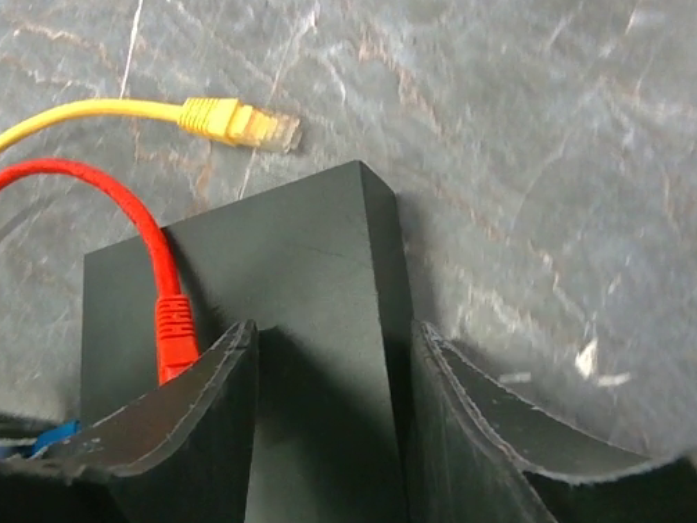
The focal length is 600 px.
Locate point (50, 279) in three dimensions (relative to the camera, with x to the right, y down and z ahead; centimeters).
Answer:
(-11.9, 0.7, 23.5)

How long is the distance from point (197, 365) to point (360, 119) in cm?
10.4

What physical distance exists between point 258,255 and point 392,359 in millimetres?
47

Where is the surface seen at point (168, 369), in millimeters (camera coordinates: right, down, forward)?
(-45, 27, 148)

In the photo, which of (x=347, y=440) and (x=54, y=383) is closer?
(x=347, y=440)

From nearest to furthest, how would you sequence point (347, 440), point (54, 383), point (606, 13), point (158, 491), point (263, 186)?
point (158, 491) < point (347, 440) < point (606, 13) < point (263, 186) < point (54, 383)

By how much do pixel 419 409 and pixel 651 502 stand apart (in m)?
0.09

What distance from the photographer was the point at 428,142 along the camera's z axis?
0.17m

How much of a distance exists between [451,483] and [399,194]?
0.10 metres

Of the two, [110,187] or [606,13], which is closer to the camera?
[606,13]

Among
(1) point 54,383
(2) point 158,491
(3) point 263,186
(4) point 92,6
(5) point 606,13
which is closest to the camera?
(2) point 158,491

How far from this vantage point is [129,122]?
23.8cm

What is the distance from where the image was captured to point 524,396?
0.477 feet

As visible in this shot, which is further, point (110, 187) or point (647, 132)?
point (110, 187)

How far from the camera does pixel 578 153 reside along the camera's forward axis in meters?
0.15

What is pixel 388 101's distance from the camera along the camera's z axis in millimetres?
185

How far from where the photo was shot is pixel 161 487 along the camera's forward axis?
0.215 ft

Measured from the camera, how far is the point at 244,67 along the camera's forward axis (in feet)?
0.71

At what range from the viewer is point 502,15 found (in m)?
0.17

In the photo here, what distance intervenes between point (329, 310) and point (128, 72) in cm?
16.0

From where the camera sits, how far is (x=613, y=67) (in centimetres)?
15.6

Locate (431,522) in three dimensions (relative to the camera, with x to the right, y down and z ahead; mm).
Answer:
(16, 49, 111)
